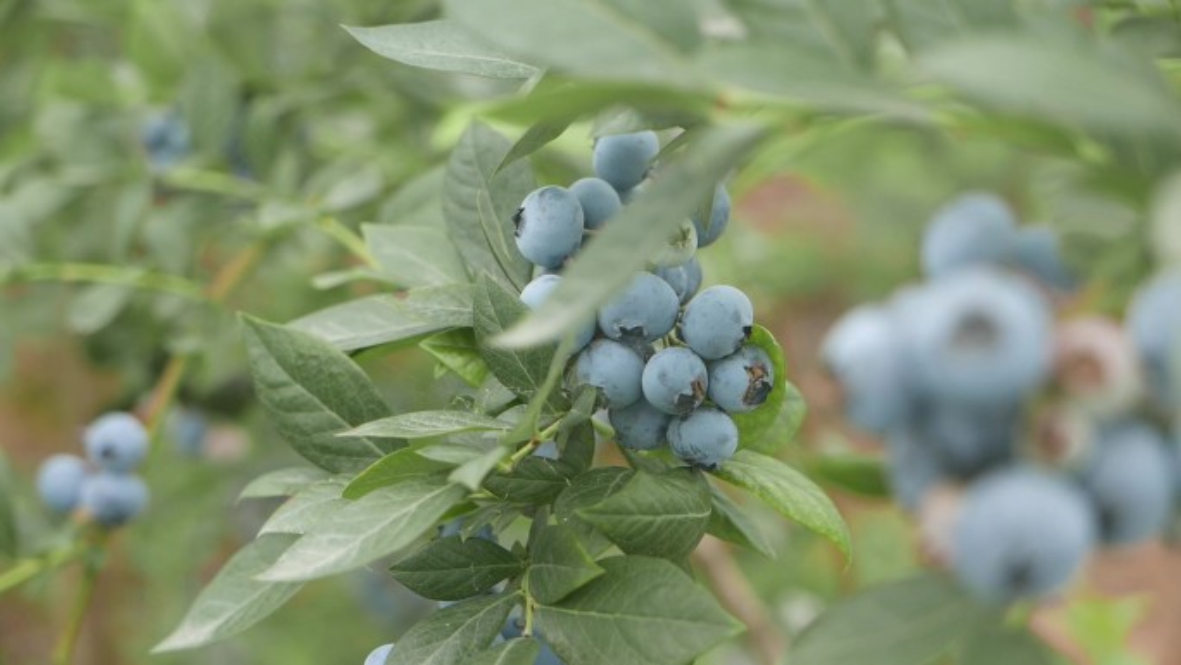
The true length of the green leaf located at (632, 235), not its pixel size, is 4.5 cm.
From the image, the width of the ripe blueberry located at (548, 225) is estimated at 1.5 cm.
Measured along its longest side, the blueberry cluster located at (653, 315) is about 6.4 cm.
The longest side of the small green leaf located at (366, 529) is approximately 3.7 cm.
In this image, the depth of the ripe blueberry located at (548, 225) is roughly 38.0 cm.
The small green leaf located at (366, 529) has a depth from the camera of 34.5 cm.
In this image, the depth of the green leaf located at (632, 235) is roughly 28.1 cm.
